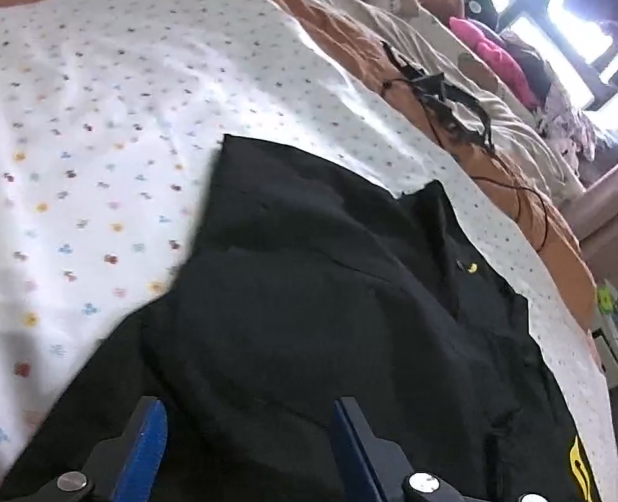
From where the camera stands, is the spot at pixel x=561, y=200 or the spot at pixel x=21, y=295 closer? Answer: The spot at pixel x=21, y=295
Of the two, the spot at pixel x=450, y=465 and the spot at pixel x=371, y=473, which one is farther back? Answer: The spot at pixel x=450, y=465
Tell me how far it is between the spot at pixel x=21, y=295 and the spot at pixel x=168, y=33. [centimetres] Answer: Roughly 37 centimeters
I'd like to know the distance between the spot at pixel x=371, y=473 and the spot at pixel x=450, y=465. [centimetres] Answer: Roughly 22 centimeters
